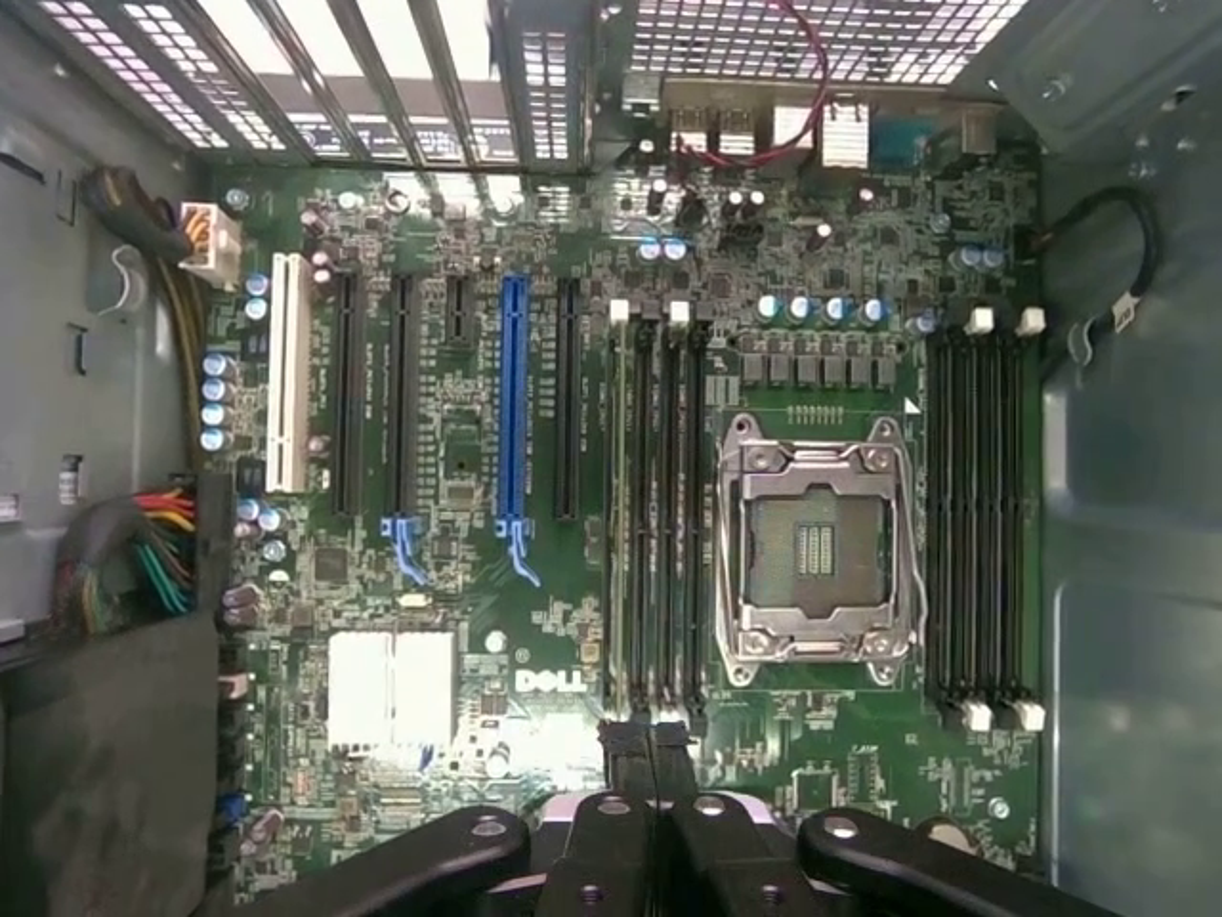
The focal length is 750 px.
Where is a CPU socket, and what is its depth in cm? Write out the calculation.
Location: (816, 549)
Edges: (816, 442), (816, 661)
Size in the image = 661 - 442 = 219 px
Actual size ≈ 8.3 cm
Distance from the camera = focal length * actual size / size in the image = 750 * 8.3 / 219 = 28.4 cm
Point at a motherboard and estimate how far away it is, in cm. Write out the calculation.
Location: (642, 444)
Edges: (238, 533), (1037, 511)
Size in the image = sqrt((1037 - 238)^2 + (533 - 511)^2) = 799 px
Actual size ≈ 30.3 cm
Distance from the camera = focal length * actual size / size in the image = 750 * 30.3 / 799 = 28.4 cm
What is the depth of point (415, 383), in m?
0.283
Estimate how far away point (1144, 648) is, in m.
0.244
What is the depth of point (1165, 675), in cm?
23.4
